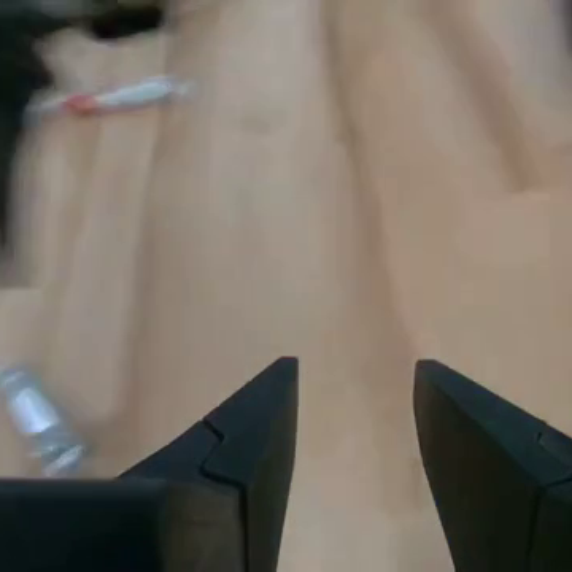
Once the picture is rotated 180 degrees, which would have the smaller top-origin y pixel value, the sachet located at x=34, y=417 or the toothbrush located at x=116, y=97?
The sachet
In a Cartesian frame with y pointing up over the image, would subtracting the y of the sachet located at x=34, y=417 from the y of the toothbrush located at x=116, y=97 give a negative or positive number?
Positive
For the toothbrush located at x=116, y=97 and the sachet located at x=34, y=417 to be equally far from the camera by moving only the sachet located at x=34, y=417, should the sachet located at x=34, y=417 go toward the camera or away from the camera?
Away from the camera
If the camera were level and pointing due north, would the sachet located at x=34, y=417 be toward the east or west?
West
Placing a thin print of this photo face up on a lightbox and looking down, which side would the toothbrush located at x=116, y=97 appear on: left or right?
Left
